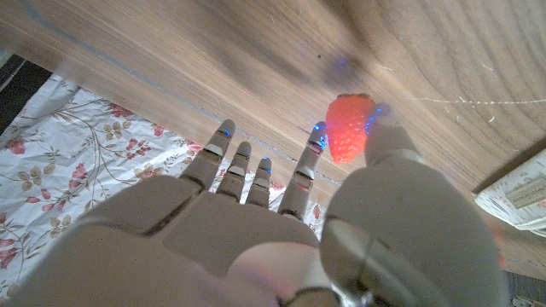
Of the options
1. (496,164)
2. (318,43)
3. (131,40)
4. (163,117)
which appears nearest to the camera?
(318,43)

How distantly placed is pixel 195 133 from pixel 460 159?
480 millimetres

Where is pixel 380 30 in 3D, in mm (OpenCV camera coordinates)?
(68, -78, 125)

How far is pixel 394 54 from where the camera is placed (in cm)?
13.5

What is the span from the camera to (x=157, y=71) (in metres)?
0.27

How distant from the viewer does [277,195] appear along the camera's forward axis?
0.66 m

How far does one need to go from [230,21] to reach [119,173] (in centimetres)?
51.1

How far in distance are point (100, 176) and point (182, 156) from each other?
0.19 m

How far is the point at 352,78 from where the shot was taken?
0.16m

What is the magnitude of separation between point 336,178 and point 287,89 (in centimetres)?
24.7

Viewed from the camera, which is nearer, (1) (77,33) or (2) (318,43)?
(2) (318,43)

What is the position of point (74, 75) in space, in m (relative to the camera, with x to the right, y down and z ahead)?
(-0.425, -0.165, 0.403)

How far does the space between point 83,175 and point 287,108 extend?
1.767 ft

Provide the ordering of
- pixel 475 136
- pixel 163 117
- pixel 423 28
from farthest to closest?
1. pixel 163 117
2. pixel 475 136
3. pixel 423 28

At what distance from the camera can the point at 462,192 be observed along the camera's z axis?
0.27m

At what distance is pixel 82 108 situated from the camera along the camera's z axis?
1.570 feet

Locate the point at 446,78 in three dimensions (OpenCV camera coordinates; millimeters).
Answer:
(122, -54, 137)

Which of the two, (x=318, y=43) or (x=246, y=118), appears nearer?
(x=318, y=43)

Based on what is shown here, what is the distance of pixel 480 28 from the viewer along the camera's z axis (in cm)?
10.6

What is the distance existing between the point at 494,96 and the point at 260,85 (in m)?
0.20

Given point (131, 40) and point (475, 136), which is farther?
point (131, 40)

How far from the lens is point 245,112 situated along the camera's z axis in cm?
28.6

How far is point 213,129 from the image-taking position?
39.7 cm
